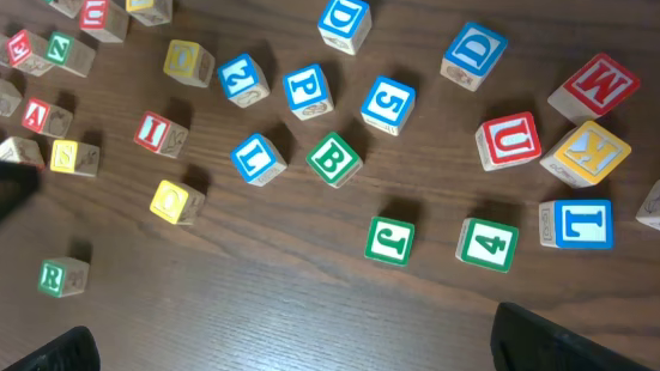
When packing items in order from the camera's right side to its left side, would the gripper be packed before the green-framed cube @ (x=393, y=232)? no
Suppose wrapping paper unrolled sideways across the frame reached the yellow block @ (x=592, y=152) first and the blue-framed cube @ (x=389, y=103) second. Which edge, left or right, did it start at? right
If a text caption were centered exactly between the green-framed cube @ (x=393, y=232) and the yellow block @ (x=592, y=152), on which side of the caption would the green-framed cube @ (x=393, y=232) be: left or right? left
